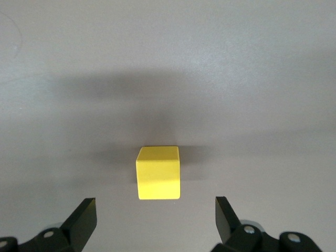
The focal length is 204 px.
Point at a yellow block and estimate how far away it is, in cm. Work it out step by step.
Pixel: (157, 173)
Edge pixels: (157, 146), (157, 199)
Apparent size = 199 - 146 = 53 px
Actual size ~ 6.5 cm
Depth = focal length * actual size / apparent size = 204 * 6.5 / 53 = 25.0 cm
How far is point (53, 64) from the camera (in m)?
0.250
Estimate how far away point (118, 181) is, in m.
0.286
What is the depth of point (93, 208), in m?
0.147
